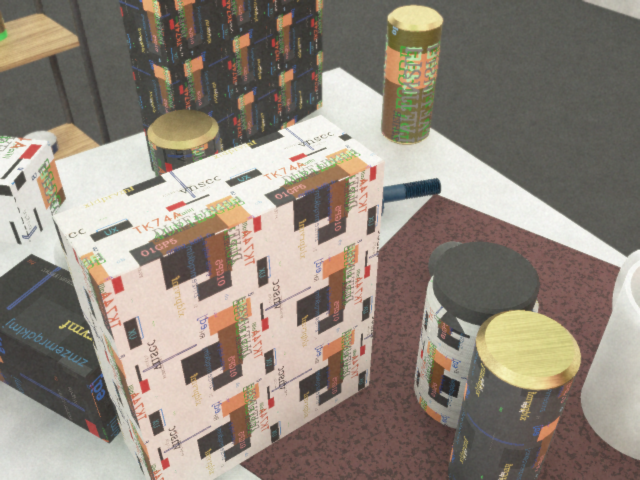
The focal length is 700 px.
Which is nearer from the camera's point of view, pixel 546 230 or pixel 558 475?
pixel 558 475

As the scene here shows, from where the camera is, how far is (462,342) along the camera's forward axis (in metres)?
0.418

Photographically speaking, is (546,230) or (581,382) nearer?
(581,382)

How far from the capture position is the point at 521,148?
2.292 m

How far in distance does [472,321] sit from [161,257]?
7.38 inches

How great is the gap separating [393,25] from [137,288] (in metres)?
0.443

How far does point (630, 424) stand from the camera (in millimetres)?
447

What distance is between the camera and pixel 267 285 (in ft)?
1.233

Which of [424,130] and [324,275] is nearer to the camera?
[324,275]

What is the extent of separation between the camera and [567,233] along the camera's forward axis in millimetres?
638

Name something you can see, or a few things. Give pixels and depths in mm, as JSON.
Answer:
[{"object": "can", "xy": [410, 73], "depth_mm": 689}, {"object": "jar", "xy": [459, 314], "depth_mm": 410}]

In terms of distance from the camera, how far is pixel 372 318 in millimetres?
458

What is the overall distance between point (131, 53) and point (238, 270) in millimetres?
350

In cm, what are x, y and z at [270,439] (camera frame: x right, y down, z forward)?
(-3.3, 13.2, 46.5)

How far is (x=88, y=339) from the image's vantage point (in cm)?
44.9

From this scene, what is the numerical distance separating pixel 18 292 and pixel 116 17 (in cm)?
286.8

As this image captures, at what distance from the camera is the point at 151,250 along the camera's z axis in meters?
0.323

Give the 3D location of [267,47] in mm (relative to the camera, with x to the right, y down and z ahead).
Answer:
(-52, -189, 689)
